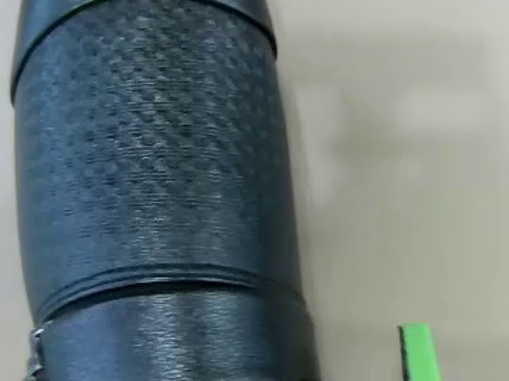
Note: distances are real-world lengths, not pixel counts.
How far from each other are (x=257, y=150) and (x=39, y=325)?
6.9 centimetres

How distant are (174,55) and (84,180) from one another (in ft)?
0.12

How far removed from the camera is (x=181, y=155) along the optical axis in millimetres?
116

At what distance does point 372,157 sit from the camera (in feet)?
0.56

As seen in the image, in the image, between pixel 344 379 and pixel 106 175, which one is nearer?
pixel 106 175

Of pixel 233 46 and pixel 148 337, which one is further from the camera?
pixel 233 46

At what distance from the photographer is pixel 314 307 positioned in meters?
0.18

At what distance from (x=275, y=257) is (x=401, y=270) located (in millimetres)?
77

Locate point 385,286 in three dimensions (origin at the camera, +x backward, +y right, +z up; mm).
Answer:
(-181, 48, -35)

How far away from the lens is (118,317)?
10.3 cm

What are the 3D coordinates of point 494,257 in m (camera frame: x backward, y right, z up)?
(-0.174, 0.089, -0.025)

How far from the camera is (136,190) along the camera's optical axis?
11.2cm

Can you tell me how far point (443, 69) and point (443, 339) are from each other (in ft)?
0.34

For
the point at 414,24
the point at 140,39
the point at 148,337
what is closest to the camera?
the point at 148,337

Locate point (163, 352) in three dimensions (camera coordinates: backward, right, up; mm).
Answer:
(-99, -19, -32)

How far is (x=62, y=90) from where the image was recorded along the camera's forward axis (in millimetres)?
122

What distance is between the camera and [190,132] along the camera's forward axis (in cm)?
11.8

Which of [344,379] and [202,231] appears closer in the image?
[202,231]

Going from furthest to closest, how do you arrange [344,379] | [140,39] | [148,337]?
[344,379] → [140,39] → [148,337]

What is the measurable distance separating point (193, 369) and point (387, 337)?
0.11m

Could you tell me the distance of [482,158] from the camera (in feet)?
0.55

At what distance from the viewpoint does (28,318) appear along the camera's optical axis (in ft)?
0.65
